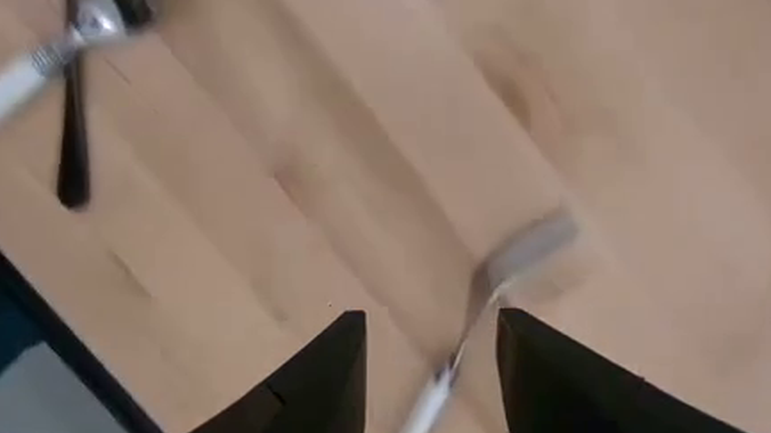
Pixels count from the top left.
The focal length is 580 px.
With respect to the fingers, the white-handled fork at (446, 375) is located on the right.
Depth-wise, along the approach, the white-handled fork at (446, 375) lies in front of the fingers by 11.2 cm.
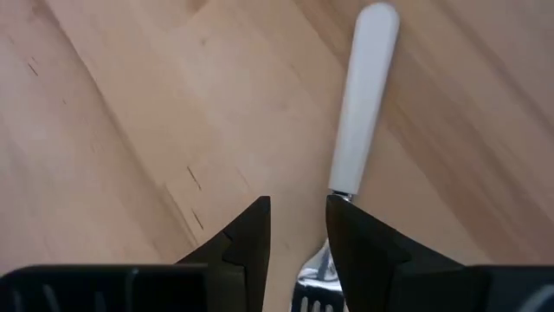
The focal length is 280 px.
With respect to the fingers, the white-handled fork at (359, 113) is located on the right.
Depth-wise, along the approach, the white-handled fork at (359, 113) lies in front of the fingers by 2.7 cm.
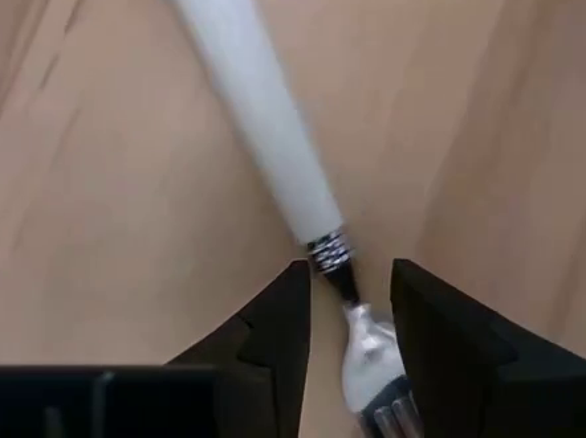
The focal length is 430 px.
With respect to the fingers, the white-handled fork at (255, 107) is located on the left.
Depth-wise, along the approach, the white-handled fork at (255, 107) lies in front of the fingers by 1.3 cm.
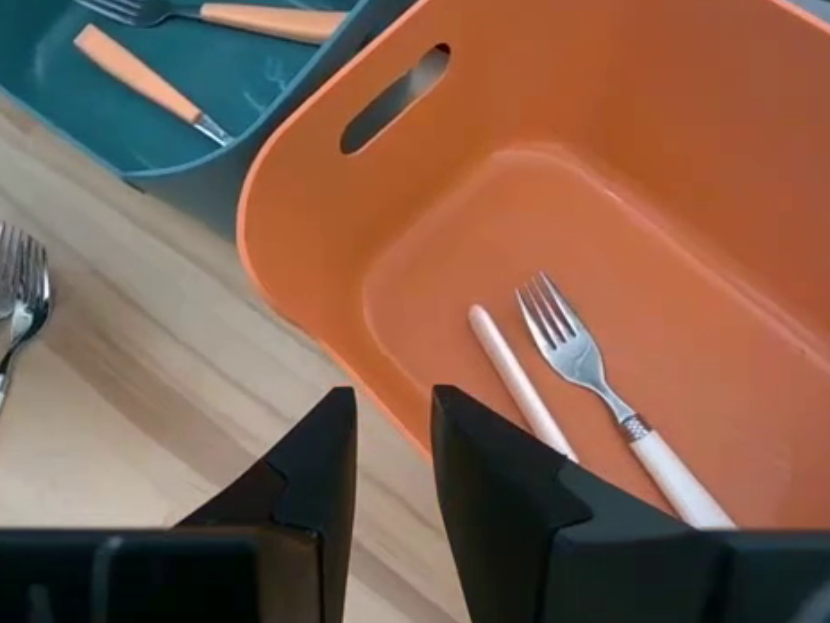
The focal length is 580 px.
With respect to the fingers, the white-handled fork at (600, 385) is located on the right.
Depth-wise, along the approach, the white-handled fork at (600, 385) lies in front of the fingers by 14.4 cm.
